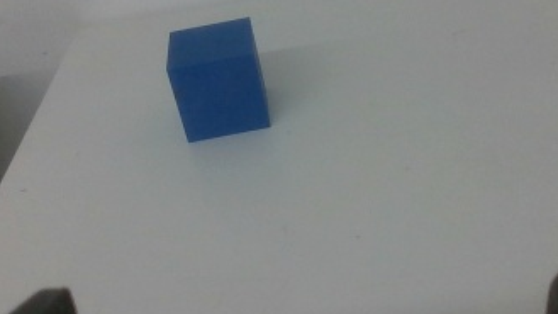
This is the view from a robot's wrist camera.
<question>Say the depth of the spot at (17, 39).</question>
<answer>0.655 m</answer>
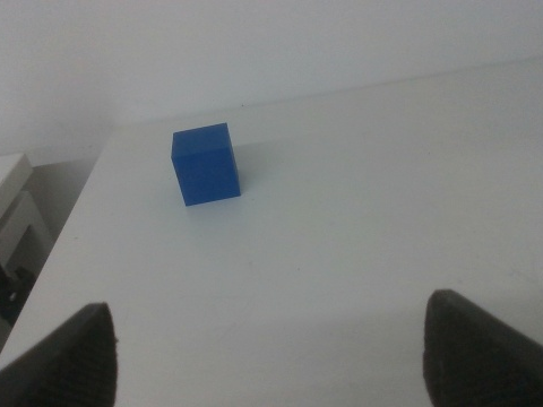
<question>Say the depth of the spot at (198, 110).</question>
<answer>0.627 m</answer>
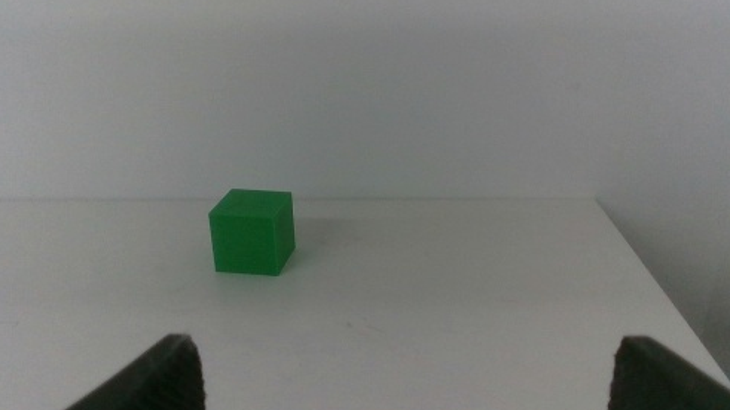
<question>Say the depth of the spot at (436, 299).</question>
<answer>0.494 m</answer>
